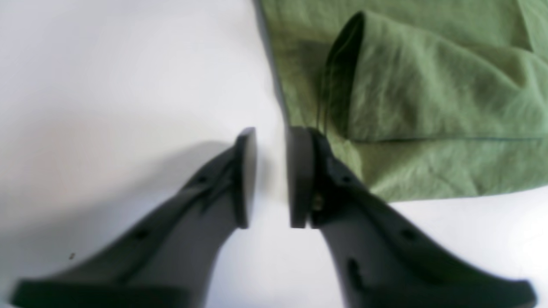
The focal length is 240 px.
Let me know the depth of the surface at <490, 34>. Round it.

About 7 inches.

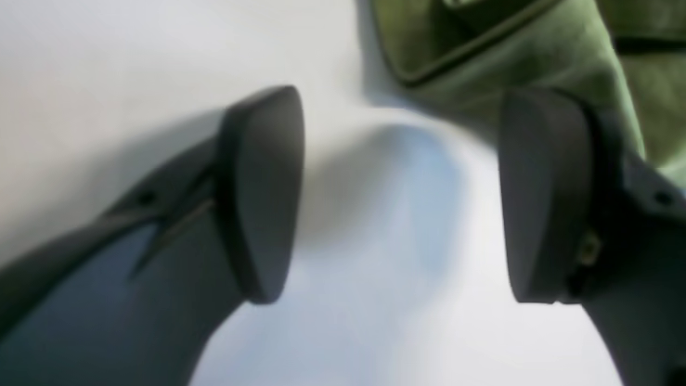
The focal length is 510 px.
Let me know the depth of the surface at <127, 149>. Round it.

About 5 inches.

